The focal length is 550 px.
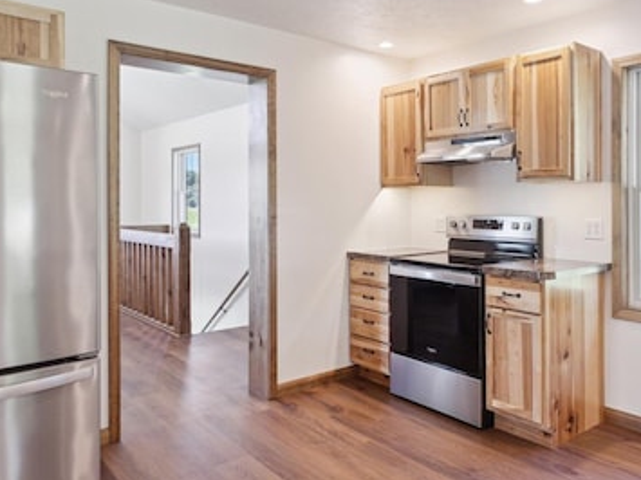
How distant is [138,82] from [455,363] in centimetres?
546

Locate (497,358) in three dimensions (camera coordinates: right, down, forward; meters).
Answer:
(1.02, 0.67, 3.08)

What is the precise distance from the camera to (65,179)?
2278 millimetres

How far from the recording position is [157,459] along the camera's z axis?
3062 mm

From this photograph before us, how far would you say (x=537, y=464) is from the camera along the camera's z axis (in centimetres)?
275

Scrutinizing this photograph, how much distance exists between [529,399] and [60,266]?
237 cm

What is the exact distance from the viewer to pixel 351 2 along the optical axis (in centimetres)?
317

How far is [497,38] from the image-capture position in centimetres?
372

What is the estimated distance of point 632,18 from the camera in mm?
2944

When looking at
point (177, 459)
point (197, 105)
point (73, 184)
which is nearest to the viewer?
point (73, 184)

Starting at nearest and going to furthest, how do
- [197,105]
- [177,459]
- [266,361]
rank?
[177,459] < [266,361] < [197,105]

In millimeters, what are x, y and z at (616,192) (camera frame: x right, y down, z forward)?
(1775, -286, 3082)

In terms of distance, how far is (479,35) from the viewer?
3.74 metres

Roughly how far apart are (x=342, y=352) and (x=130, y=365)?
6.14ft

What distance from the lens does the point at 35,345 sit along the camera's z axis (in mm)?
2242

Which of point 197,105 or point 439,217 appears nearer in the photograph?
point 439,217

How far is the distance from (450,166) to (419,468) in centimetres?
222

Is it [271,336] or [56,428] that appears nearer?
[56,428]

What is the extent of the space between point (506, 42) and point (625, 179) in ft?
4.23

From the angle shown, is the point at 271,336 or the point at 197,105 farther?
the point at 197,105

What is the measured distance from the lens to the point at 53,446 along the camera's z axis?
229 centimetres

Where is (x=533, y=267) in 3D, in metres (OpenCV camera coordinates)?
(1.20, 0.15, 2.95)

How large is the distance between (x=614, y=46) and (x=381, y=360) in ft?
8.40
